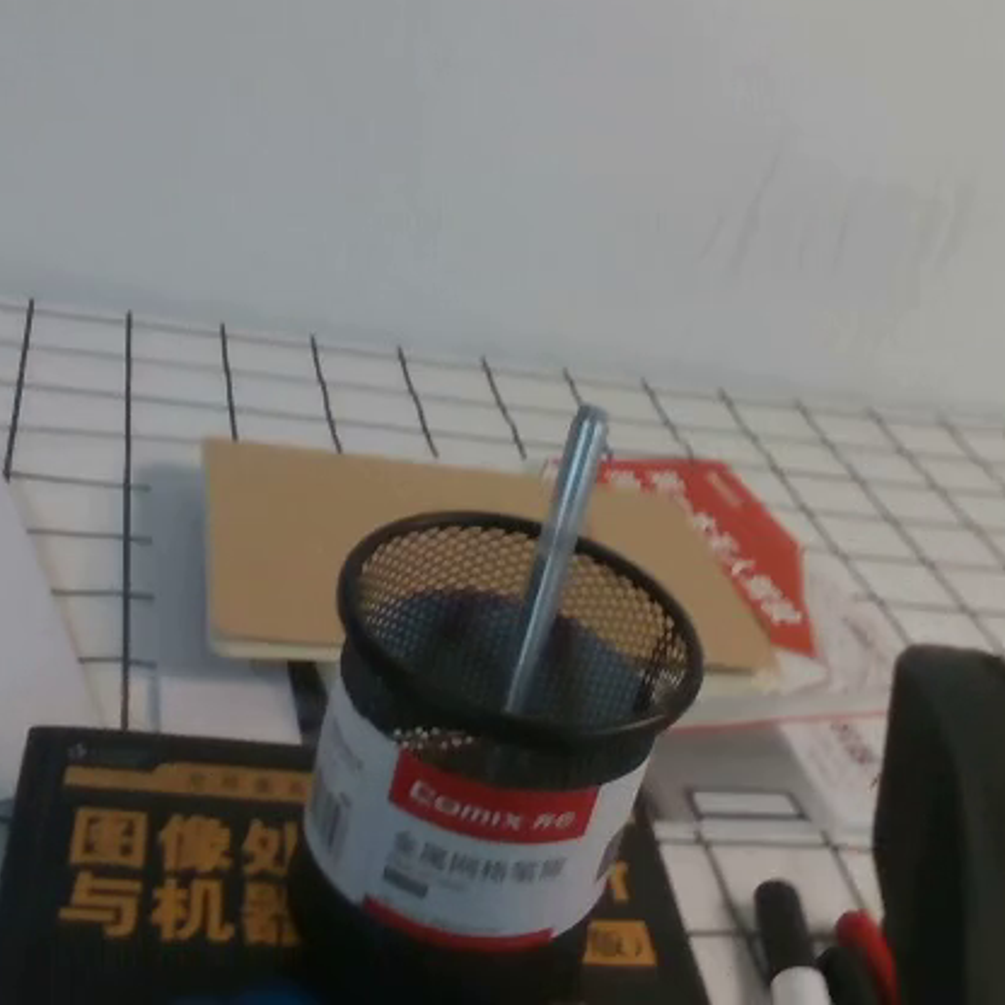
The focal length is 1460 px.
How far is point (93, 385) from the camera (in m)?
0.685
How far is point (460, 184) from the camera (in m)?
0.762
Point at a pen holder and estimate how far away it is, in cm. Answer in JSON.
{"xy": [465, 822], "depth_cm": 33.3}
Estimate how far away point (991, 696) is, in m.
0.102
